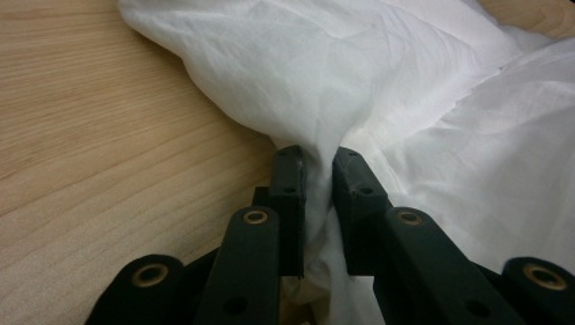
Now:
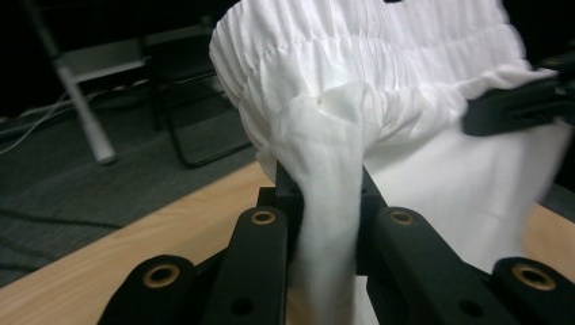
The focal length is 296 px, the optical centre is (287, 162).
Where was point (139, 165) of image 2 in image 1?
out of view
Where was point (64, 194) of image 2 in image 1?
out of view
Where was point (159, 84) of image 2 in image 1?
out of view
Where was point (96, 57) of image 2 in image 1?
out of view
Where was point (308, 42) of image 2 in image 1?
out of view
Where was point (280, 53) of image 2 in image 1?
out of view
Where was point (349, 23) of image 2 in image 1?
out of view
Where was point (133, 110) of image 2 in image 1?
out of view
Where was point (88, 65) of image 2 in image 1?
out of view
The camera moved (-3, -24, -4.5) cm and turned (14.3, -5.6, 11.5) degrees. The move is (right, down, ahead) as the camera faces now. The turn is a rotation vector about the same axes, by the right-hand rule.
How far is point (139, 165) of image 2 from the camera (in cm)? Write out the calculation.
Same point in image 1: out of view, so can't triangulate
Estimated depth ≈ 136.8 cm
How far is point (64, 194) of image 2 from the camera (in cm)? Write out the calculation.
Same point in image 1: out of view, so can't triangulate
Estimated depth ≈ 124.5 cm
